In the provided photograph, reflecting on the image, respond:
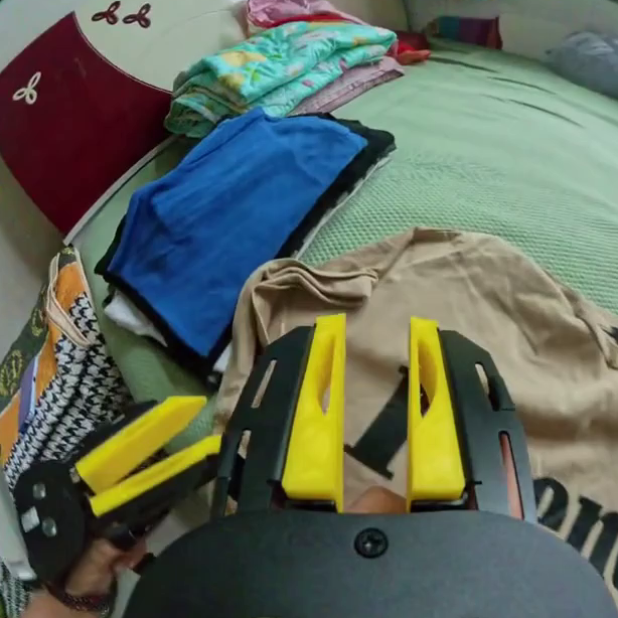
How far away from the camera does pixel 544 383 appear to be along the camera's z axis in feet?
0.555

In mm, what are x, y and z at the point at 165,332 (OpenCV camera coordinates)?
(-169, 25, 316)

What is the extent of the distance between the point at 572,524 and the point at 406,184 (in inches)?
16.65

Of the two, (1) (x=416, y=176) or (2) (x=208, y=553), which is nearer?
(2) (x=208, y=553)

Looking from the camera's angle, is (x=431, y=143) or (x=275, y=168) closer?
(x=275, y=168)

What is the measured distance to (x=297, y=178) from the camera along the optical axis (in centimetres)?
30.5

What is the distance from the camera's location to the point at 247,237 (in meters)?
0.297

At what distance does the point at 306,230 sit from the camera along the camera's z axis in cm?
31.8

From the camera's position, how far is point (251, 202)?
0.312 meters

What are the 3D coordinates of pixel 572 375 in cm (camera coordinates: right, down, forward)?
(21.6, 5.4, 16.0)

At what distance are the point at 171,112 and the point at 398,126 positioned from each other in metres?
0.559

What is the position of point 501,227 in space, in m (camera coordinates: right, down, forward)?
(0.212, -0.098, 0.261)

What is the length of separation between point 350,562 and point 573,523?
0.238m

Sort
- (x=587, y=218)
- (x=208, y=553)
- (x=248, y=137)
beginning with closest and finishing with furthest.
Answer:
1. (x=208, y=553)
2. (x=587, y=218)
3. (x=248, y=137)

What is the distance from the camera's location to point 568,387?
15.7 centimetres

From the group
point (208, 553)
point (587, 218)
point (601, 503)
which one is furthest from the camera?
point (587, 218)

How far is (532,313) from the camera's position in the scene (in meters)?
0.200

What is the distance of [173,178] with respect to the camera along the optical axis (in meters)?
0.344

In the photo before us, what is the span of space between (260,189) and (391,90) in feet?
1.954

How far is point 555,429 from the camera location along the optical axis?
0.494 ft

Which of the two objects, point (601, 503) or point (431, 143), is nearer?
point (601, 503)

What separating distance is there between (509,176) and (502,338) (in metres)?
0.263

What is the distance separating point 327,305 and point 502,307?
16.7 centimetres
